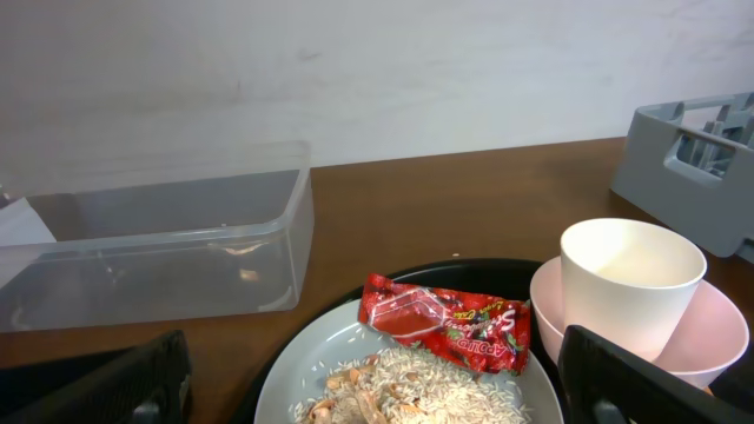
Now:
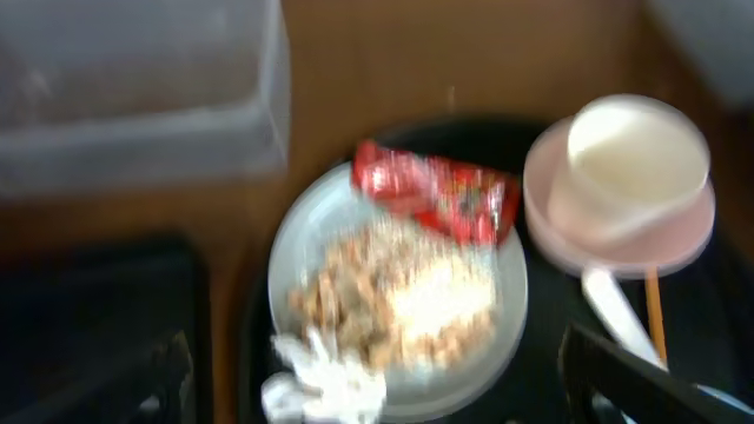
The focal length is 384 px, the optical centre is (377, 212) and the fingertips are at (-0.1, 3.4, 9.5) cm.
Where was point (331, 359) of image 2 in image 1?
out of view
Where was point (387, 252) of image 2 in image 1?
[394, 378]
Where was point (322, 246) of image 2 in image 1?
[322, 378]
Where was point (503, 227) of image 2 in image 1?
[521, 351]
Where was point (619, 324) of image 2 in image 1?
out of view
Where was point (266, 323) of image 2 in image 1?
out of view
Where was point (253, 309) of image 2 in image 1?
out of view
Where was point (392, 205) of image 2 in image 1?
[400, 334]
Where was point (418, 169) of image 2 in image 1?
[426, 298]
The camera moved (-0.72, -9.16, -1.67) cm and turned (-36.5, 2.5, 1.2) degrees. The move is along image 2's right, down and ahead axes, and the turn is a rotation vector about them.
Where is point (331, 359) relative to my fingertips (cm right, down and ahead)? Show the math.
Match in image 1: out of view, so can't triangulate
Depth ~ 24.3 cm
Right of the camera = (x - centre x) * depth / focal length = (331 - 377) * 24.3 / 384 = -2.9 cm
Down from the camera = (y - centre y) * depth / focal length = (359 - 212) * 24.3 / 384 = 9.3 cm
Offset = (right, down, depth) - fingertips = (-2.9, 9.3, 24.3) - (-0.1, 3.4, 9.5) = (-2.8, 5.9, 14.8) cm
Between the fingers? no
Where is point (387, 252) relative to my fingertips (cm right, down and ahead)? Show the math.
Match in image 1: (394, 378)
Lens distortion: small
Corrected for the turn = (394, 378) rotated by (36.5, -2.5, -1.2) degrees = (377, 122)
Disparity in y = 122 - 252 = -130 px
Pixels from centre = 122 - 212 = -90 px
Depth = (focal length * move down - pixels from centre * move ahead) / disparity = (384 * (-9.16) - (-90) * (-1.67)) / (-130) = (-3517.44 - 150.3) / (-130) = -3667.74 / (-130) = 28.2 cm
Right of the camera = (x - centre x) * depth / focal length = (387 - 377) * 28.2 / 384 = 0.7 cm
Down from the camera = (y - centre y) * depth / focal length = (252 - 212) * 28.2 / 384 = 2.9 cm
Offset = (right, down, depth) - fingertips = (0.7, 2.9, 28.2) - (-0.1, 3.4, 9.5) = (0.8, -0.5, 18.7) cm
Between the fingers? no
